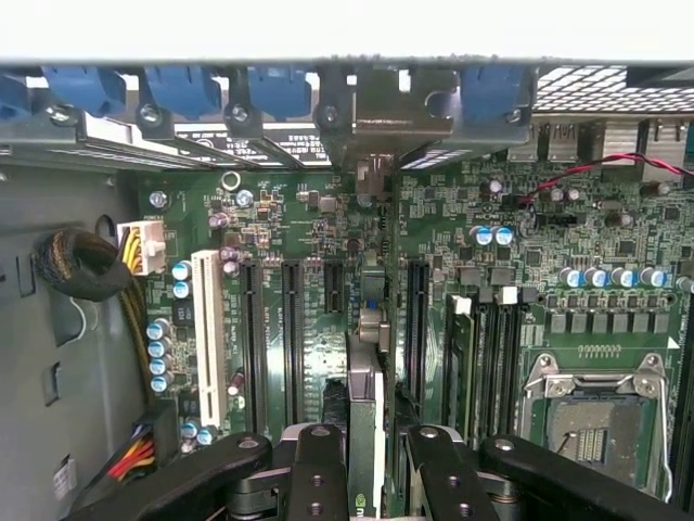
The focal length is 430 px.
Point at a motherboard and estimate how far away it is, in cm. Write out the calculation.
Pixel: (457, 297)
Edge pixels: (149, 347), (686, 330)
Span in the image = sqrt((686 - 149)**2 + (347 - 330)**2) = 537 px
True span ~ 27.0 cm
Distance from the camera = focal length * true span / span in the image = 430 * 27.0 / 537 = 21.6 cm
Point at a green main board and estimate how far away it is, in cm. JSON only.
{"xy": [425, 223], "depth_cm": 20.7}
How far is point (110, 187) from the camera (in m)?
0.192
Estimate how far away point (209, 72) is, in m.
0.084
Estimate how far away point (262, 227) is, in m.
0.207
